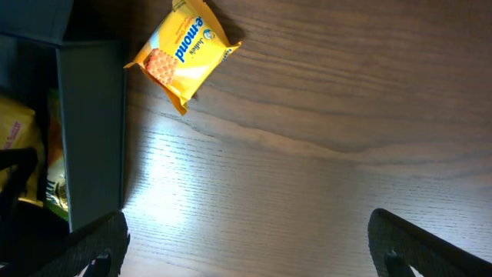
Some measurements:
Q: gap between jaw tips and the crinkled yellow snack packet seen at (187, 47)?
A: 5.6 in
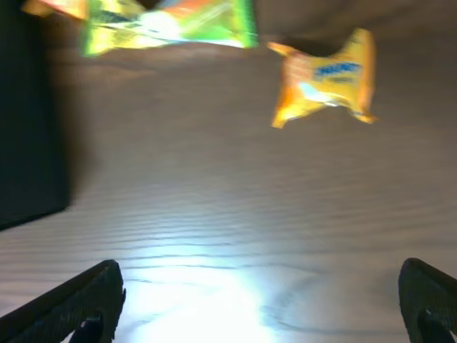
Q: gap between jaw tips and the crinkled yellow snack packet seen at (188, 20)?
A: 7.4 in
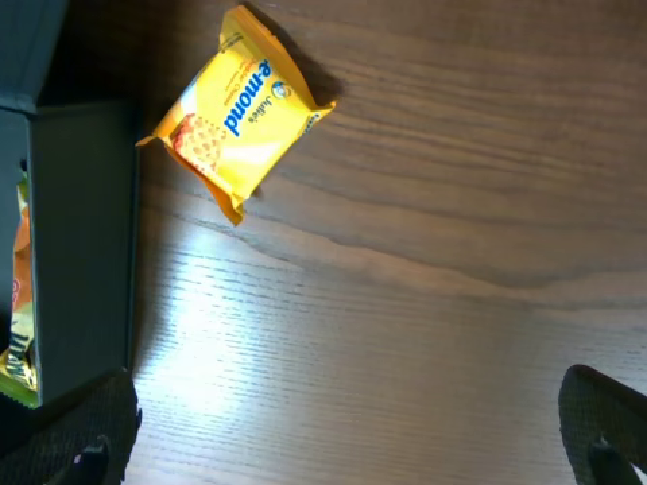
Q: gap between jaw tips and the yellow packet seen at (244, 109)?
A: 5.5 in
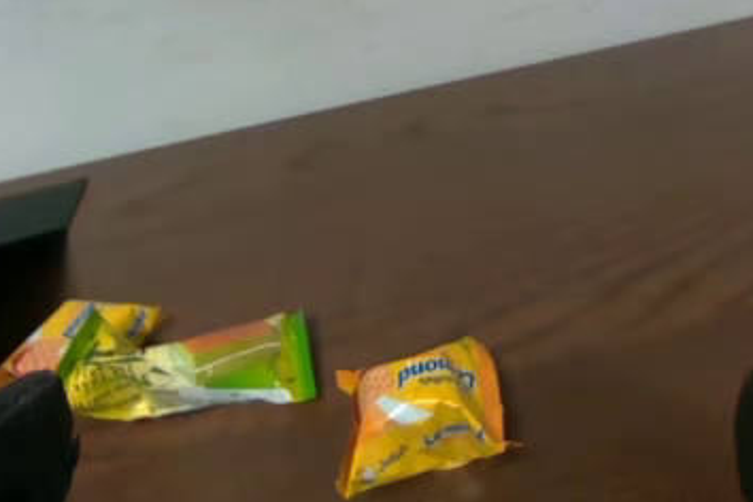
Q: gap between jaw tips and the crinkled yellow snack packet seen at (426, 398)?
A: 7.1 in
